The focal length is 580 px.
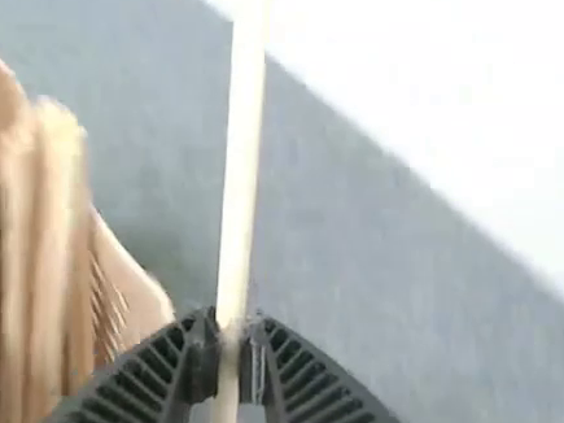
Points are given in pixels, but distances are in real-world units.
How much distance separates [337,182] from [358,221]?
38 mm

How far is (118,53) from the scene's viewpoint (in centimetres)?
47.5

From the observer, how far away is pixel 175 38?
19.91 inches

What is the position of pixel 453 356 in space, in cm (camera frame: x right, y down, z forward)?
(12.5, 10.6, 42.6)

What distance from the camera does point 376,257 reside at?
451 mm

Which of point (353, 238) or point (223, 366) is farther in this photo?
point (353, 238)

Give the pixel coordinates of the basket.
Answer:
[129,295]

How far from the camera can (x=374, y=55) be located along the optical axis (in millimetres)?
495

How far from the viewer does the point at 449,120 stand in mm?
488

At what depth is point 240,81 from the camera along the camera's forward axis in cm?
11.3

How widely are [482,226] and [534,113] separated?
0.348 feet

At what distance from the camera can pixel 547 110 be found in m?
0.44

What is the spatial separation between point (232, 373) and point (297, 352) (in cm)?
2.0

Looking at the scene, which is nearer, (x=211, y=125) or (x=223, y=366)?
(x=223, y=366)

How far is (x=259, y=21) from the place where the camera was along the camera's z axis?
111mm

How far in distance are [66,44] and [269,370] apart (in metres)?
0.42

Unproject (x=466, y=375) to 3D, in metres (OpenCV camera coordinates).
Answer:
(0.133, 0.118, 0.420)
